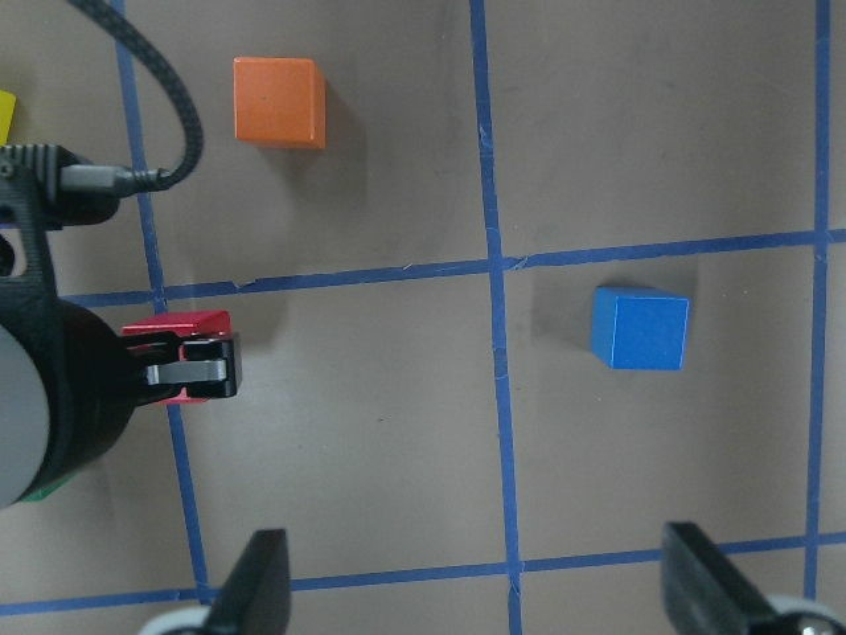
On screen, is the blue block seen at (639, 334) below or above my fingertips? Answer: above
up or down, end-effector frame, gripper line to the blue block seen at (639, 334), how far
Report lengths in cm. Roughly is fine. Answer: up by 2 cm
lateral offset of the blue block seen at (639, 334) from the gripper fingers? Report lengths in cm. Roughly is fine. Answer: right by 13 cm
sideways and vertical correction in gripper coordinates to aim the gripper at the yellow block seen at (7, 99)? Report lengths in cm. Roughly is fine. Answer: left by 29 cm, then up by 18 cm
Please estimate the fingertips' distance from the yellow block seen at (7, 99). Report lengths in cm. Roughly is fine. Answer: 44 cm
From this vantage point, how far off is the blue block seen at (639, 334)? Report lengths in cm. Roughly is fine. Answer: 40 cm
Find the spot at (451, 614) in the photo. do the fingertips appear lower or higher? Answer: higher
